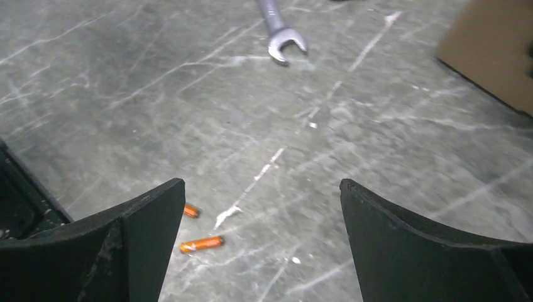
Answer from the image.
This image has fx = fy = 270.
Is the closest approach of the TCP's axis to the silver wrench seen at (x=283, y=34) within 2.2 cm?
No.
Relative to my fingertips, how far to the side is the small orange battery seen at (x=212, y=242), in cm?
Roughly 5.5 cm left.
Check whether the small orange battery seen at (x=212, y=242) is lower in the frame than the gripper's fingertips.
Yes.
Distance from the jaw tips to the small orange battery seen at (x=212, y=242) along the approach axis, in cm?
Approx. 2.5 cm.
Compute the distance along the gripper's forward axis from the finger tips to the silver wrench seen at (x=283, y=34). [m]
0.229 m more.
